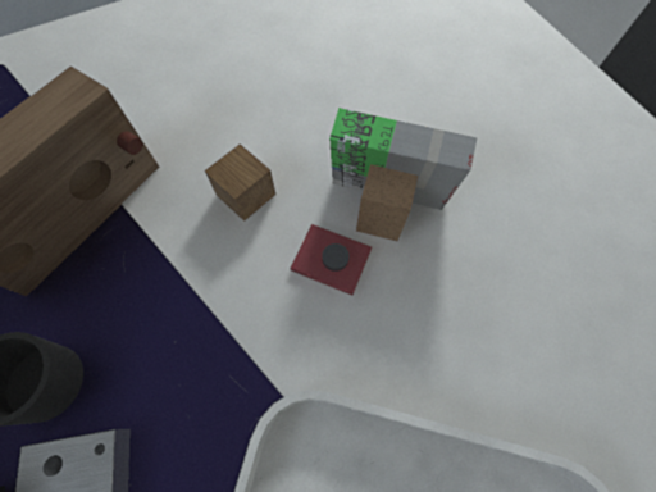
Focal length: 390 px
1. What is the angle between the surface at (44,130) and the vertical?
89 deg.
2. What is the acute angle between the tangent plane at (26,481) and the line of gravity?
90 deg.
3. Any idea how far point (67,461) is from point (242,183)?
25 cm.
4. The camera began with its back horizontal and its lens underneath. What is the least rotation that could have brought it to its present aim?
24 deg.
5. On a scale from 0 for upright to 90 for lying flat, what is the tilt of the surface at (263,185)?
1 deg.
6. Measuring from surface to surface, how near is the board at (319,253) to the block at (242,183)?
5 cm.
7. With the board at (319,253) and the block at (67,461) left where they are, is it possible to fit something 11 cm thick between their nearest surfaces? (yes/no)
Yes.
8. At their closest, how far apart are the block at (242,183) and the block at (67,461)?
20 cm.
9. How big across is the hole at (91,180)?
4 cm.
